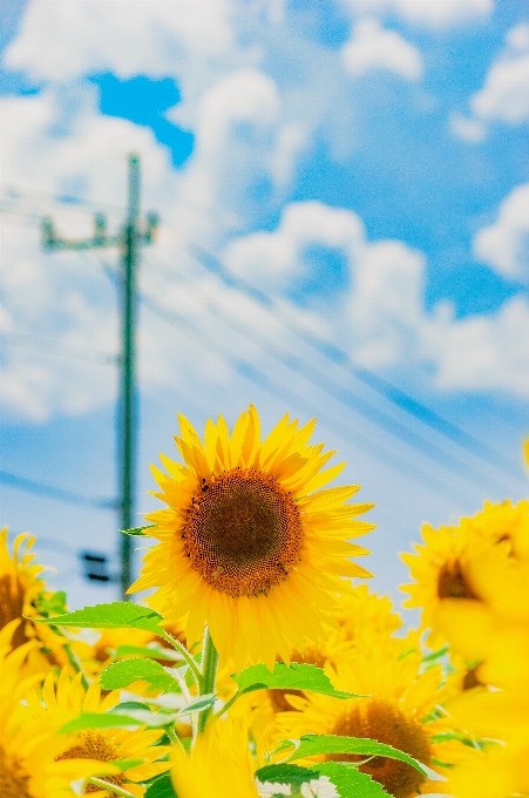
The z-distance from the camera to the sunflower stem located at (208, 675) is 101 centimetres.
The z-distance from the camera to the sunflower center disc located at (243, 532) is 114 centimetres.
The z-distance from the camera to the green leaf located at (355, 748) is 95 centimetres.
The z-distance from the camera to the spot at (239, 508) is 112 centimetres.
